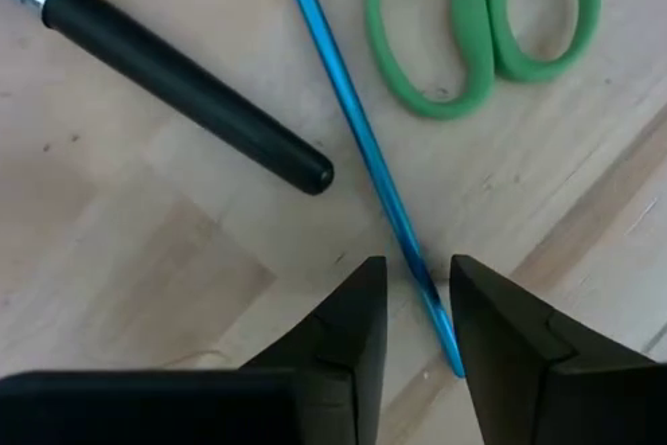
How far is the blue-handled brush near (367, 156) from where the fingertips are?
Looks like 0.034 m.
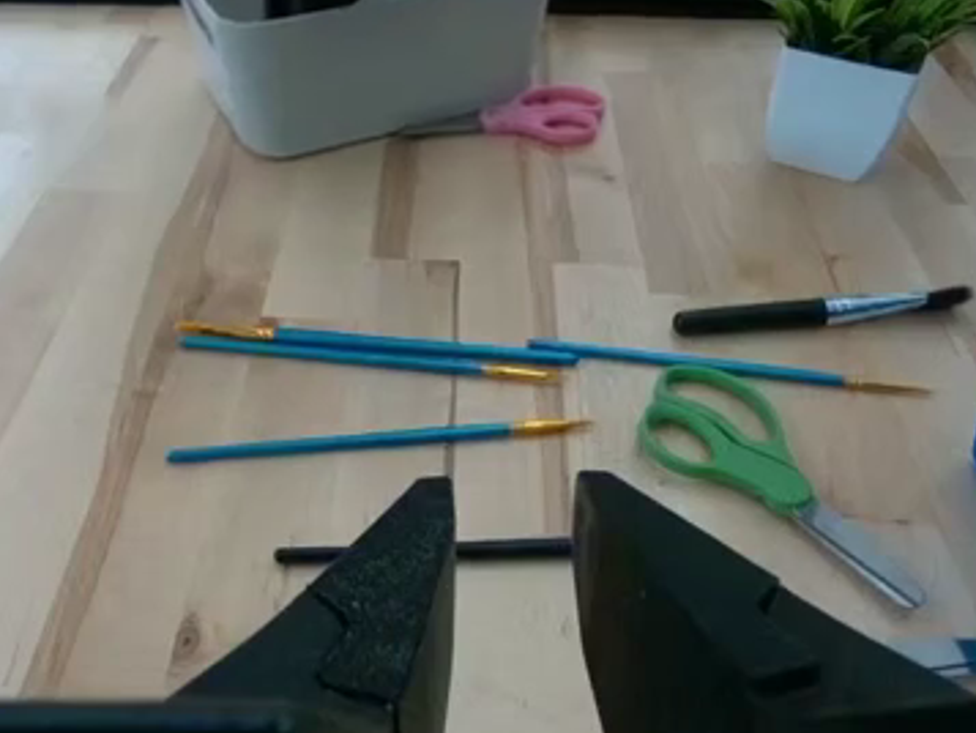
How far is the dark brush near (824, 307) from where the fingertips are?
Looks like 0.326 m.
